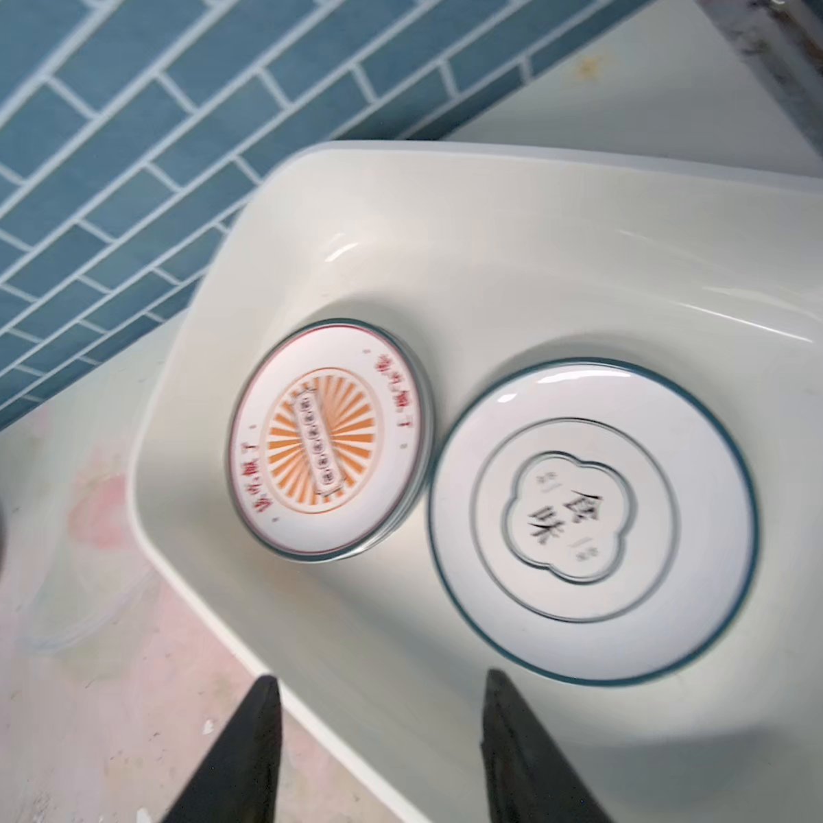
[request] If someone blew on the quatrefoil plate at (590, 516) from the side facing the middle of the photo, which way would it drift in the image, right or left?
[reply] Right.
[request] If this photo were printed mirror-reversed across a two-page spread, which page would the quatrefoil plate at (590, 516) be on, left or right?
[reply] Left.
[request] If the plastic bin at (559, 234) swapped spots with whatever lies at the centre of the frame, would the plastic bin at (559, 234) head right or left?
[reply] Left.
